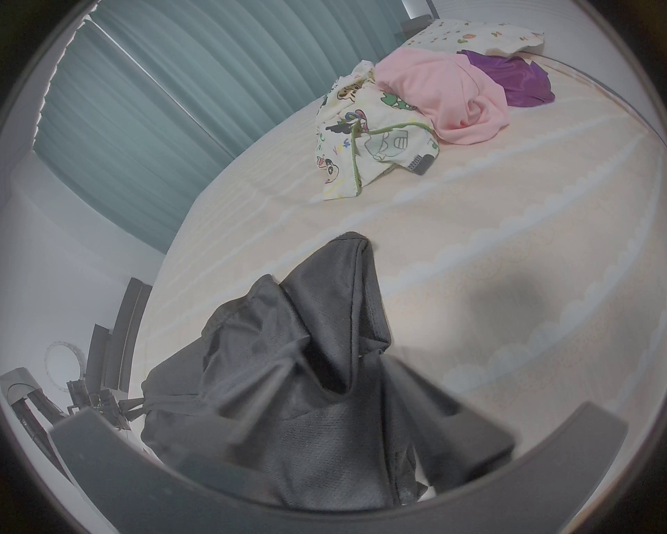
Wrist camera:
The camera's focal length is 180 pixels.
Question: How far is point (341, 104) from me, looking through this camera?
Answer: ~232 millimetres

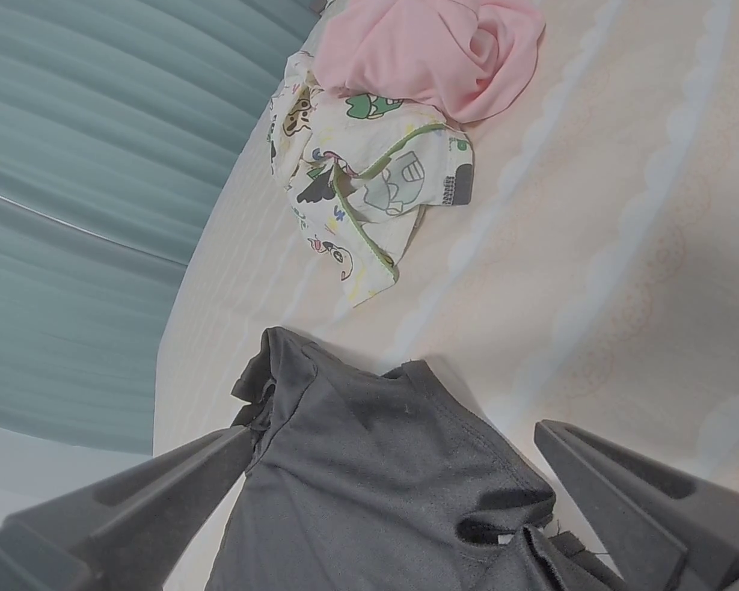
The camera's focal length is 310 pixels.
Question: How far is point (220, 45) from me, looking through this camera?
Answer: ~1011 millimetres

